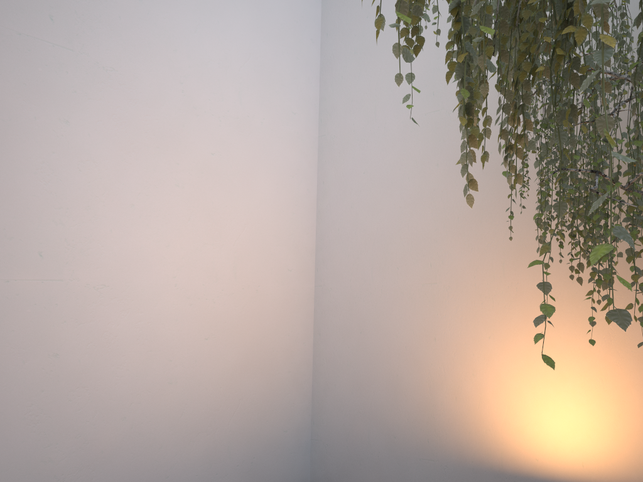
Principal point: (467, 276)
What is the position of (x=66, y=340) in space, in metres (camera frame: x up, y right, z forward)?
(-0.24, -1.51, 1.99)

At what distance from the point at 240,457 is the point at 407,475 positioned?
0.84 meters

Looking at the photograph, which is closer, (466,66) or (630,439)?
(466,66)

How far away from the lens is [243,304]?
265 cm

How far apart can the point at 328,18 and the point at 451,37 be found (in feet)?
8.53

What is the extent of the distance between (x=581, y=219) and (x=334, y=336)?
1.66 m

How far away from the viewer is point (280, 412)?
9.34 feet

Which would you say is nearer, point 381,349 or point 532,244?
point 532,244

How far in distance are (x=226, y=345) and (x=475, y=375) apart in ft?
4.00

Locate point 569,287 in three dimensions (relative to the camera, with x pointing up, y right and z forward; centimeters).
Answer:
(-5, 43, 230)

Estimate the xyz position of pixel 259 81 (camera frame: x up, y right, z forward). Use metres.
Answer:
(1.02, -1.12, 2.75)

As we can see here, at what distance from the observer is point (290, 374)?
290 centimetres

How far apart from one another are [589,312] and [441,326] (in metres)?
0.75

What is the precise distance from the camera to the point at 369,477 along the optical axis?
280 centimetres

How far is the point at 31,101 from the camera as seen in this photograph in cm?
190

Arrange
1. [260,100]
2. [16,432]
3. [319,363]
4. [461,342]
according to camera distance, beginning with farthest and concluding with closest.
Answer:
[319,363] > [260,100] > [461,342] > [16,432]

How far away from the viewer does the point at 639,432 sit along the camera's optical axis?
6.97 feet

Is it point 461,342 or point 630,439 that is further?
point 461,342

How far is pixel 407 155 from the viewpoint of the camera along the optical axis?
2.77 meters

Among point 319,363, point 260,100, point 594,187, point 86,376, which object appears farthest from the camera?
point 319,363

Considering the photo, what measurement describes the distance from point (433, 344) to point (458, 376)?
0.70 ft

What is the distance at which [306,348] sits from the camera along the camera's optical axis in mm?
3004

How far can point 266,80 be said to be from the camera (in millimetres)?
2787
